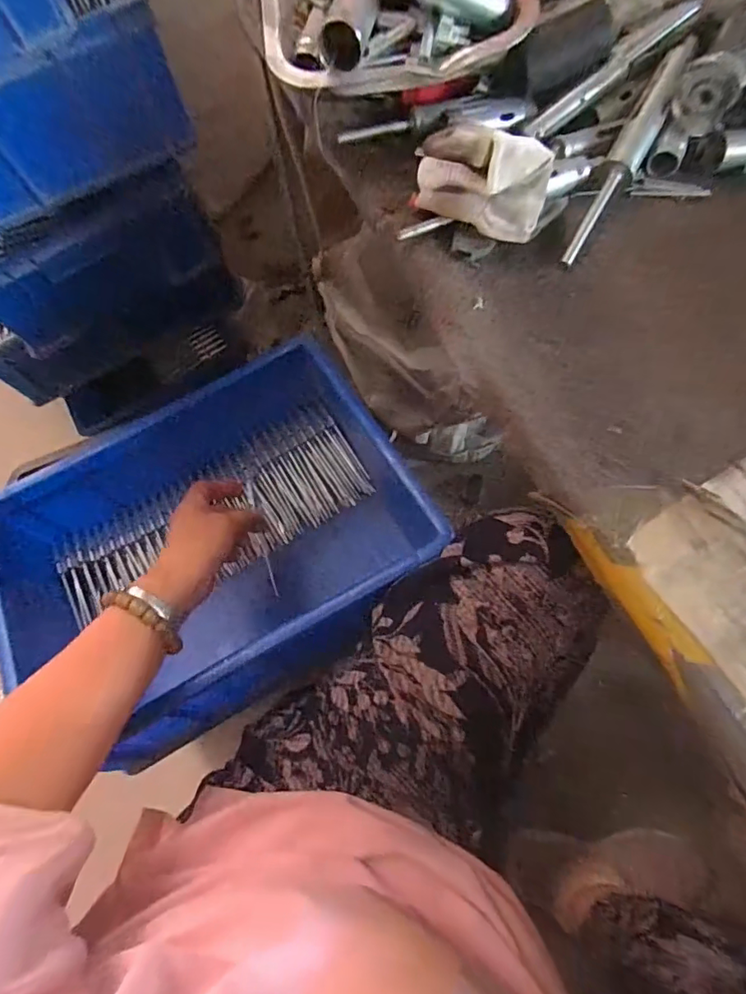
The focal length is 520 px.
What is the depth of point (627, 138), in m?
0.350
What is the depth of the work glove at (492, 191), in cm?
33.7
